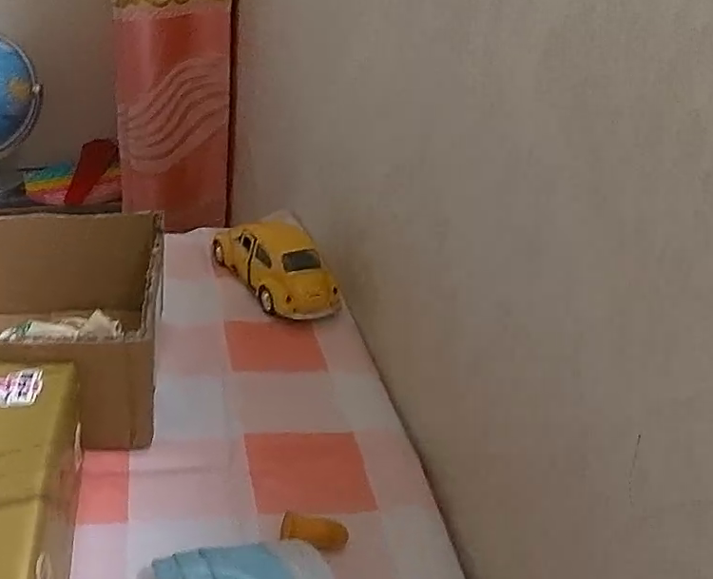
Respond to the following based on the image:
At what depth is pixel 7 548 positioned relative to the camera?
0.185 metres

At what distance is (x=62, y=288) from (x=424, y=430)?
9.09 inches

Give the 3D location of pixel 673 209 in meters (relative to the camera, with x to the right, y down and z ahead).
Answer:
(0.090, -0.026, 0.186)

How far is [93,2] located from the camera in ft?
3.766

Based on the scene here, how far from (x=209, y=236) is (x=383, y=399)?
9.06 inches

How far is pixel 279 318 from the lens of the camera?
44.9cm

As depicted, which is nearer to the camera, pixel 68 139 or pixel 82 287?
pixel 82 287

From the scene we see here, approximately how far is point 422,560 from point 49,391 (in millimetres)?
170

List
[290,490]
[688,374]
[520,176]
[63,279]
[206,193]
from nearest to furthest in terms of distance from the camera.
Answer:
[688,374] → [520,176] → [290,490] → [63,279] → [206,193]

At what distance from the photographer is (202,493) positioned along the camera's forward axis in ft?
0.981

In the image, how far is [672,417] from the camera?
184 mm

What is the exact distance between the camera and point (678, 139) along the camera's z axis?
0.597 feet

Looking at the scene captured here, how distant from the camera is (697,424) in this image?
0.174 meters

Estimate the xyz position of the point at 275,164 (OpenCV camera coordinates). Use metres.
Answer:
(-0.076, -0.126, 0.698)

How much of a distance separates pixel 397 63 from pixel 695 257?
0.788 ft

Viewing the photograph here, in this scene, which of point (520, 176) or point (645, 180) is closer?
point (645, 180)

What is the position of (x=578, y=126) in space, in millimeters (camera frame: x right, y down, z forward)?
(76, -57, 228)

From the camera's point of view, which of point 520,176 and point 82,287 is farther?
point 82,287

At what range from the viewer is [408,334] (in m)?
0.377

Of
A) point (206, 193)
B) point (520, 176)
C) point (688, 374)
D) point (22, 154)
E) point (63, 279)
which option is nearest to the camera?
point (688, 374)

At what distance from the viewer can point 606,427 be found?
0.213 m

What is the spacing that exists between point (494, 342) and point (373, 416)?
10.5cm

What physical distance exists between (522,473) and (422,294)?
124 mm
